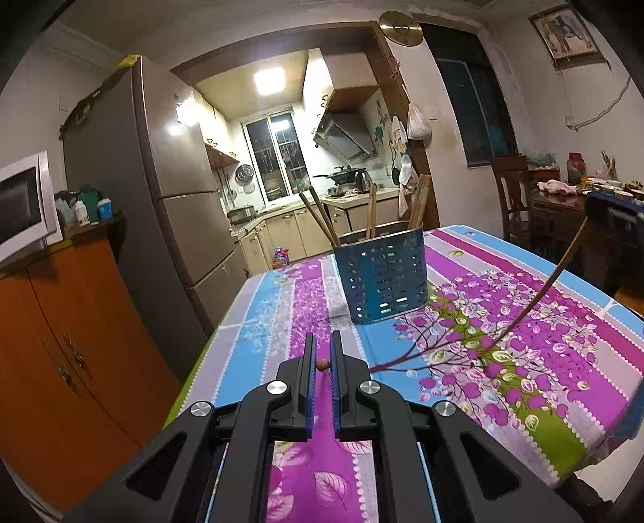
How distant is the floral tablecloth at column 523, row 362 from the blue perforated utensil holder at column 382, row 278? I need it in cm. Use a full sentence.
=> The distance separating the blue perforated utensil holder at column 382, row 278 and the floral tablecloth at column 523, row 362 is roughly 24.8 cm.
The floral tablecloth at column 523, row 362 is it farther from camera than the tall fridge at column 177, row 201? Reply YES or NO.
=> NO
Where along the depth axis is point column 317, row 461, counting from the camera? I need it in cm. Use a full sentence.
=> Point column 317, row 461 appears at a camera distance of 19.9 cm.
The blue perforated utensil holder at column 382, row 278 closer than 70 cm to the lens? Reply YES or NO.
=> YES
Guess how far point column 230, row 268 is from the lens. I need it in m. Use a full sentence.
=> Measured from the camera, point column 230, row 268 is 1.190 m away.
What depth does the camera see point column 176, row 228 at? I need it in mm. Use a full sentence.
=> The distance between the lens and point column 176, row 228 is 785 mm.
